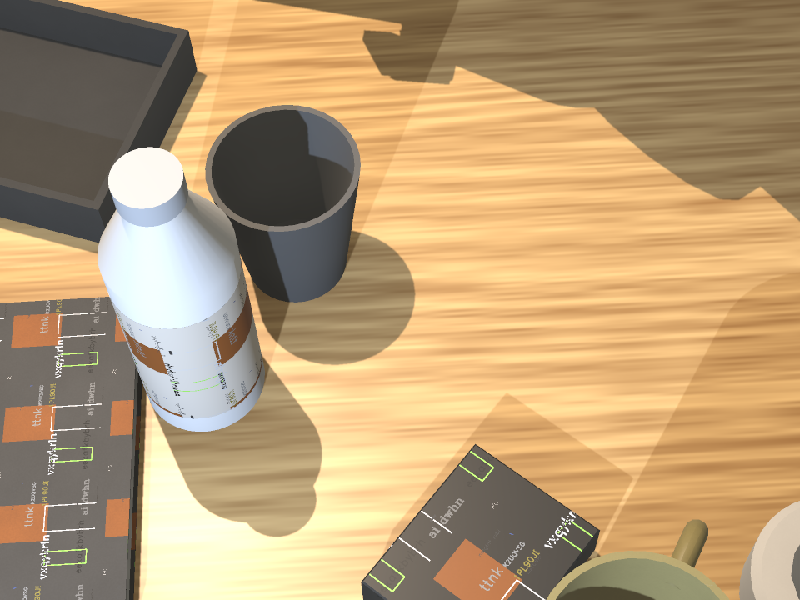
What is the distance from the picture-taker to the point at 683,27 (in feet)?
2.72

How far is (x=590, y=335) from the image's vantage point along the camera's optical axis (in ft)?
2.38

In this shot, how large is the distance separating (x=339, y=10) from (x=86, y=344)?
0.861 feet

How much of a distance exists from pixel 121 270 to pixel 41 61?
0.897 ft

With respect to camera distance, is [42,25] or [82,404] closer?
[82,404]

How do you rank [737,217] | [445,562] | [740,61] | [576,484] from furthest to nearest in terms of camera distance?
[740,61] → [737,217] → [576,484] → [445,562]

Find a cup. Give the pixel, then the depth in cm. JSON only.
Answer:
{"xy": [287, 188], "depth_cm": 74.2}

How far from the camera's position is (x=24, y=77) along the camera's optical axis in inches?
32.09

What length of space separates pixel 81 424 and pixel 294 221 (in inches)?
6.26

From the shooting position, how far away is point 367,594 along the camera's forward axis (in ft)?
2.11

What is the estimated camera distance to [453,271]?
29.41 inches

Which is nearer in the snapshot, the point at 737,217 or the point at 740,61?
the point at 737,217

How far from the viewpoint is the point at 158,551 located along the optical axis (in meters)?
0.67

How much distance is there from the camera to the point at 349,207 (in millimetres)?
680

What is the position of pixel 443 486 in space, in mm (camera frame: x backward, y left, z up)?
(-657, -20, -86)

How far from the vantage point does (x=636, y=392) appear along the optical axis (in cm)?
70.9

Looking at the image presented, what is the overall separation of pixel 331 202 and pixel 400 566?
200 millimetres

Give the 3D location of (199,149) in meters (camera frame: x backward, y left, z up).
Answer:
(-0.790, 0.111, 0.083)
